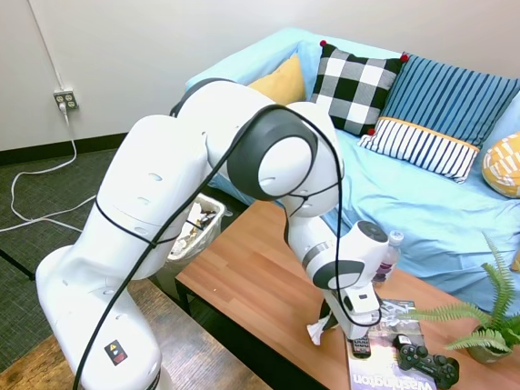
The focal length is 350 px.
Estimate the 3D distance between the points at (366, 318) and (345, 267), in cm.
16.7
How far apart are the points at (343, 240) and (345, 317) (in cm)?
21.6
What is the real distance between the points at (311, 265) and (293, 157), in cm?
38.4
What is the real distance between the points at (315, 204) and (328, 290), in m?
0.41
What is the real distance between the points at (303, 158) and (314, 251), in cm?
36.3
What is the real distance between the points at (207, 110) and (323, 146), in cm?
15.8
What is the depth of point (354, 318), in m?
0.76
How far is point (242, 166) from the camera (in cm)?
35.6
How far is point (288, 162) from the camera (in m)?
0.36
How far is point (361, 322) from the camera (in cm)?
75.7
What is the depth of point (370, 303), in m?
0.75
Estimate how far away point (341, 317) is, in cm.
81.6
